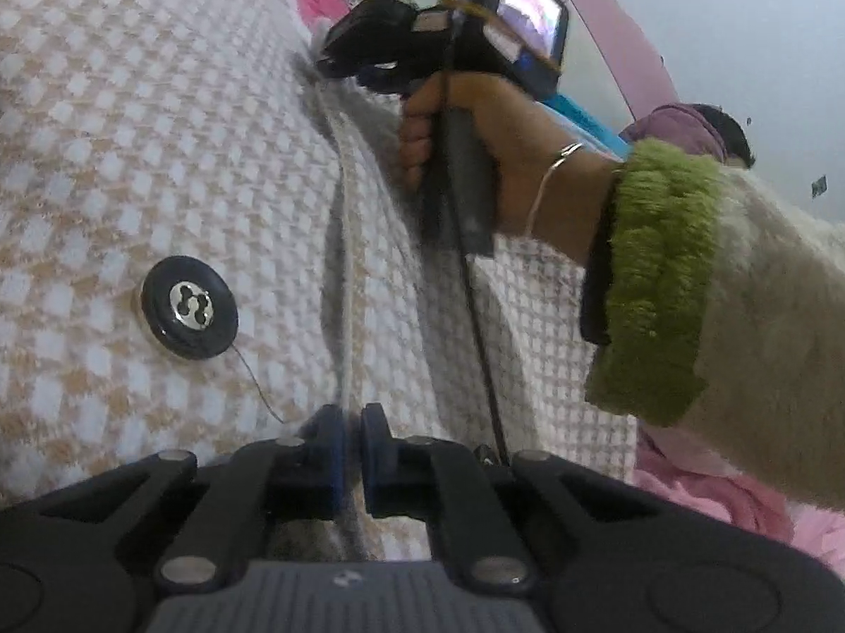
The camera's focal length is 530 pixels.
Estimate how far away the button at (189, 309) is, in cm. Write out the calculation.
Physical span ≈ 2.8 cm
Endpoints: (157, 262), (221, 355)
Span in pixels = √((221 − 157)² + (355 − 262)²) = 113 px
Distance from the camera = focal length × physical span / span in pixels = 530 × 2.8 / 113 = 13.1 cm
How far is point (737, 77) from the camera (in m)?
1.126
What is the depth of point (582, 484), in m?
0.080
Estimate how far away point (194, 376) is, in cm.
12.4
